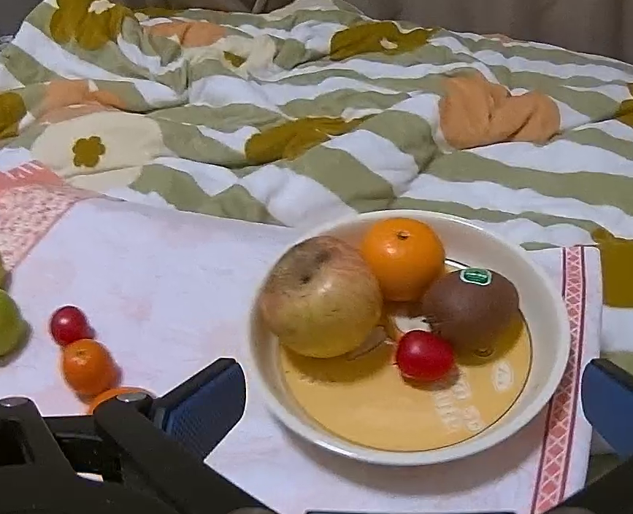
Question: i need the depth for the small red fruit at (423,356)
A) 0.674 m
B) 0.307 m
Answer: B

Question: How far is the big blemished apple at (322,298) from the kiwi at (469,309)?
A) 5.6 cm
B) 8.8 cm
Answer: B

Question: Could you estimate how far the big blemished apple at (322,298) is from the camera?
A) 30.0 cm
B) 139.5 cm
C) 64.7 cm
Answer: A

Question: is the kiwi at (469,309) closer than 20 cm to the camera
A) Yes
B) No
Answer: B

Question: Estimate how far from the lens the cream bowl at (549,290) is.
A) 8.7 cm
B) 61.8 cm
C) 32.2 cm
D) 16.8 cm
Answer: C

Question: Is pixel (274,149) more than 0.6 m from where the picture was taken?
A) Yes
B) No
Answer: A

